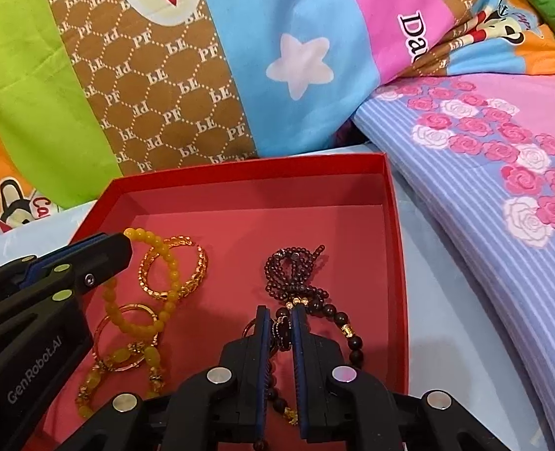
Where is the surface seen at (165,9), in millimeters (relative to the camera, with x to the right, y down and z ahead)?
(-96, -187, 202)

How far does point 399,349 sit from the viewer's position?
12.1 centimetres

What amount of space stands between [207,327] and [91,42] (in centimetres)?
26.9

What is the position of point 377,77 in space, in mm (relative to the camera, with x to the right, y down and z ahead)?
(97, -146, 265)

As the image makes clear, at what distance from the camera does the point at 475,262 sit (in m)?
0.150

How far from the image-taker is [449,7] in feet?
0.794

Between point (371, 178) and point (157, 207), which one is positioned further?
point (157, 207)

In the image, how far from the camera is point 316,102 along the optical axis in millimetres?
271

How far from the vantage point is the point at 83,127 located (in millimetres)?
258

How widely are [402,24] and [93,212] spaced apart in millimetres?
348

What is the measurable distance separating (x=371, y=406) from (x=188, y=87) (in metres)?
0.264

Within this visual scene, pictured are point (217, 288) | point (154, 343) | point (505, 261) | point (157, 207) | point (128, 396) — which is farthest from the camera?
point (157, 207)

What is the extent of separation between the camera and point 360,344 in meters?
0.153

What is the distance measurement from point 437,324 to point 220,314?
137 millimetres

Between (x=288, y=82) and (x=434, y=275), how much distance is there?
7.82 inches

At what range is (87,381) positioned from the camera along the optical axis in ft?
0.544

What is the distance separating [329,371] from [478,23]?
1.484 ft

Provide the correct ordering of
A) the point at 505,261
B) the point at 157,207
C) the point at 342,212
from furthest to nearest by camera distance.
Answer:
the point at 157,207 → the point at 342,212 → the point at 505,261

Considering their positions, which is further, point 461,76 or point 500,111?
point 461,76

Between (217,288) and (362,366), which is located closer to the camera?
(362,366)

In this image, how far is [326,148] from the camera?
0.309 meters

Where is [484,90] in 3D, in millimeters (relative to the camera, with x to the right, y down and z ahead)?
(224, -151, 254)

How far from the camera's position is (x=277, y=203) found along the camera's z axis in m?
0.247
